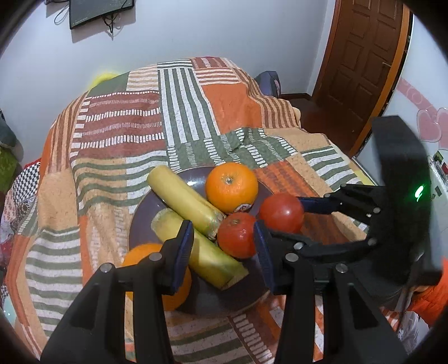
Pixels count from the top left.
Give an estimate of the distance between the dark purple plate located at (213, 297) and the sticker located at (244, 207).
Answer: 4.1 inches
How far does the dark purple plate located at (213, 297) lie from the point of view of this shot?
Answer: 5.9 inches
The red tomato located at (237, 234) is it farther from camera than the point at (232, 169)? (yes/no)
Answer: no
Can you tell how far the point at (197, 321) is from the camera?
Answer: 5.2 inches
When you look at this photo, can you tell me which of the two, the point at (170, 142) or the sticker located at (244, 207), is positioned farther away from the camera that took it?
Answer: the point at (170, 142)
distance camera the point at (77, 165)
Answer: 8.1 inches
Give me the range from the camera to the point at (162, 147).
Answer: 11.6 inches
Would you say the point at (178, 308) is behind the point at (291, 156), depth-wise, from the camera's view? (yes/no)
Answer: no
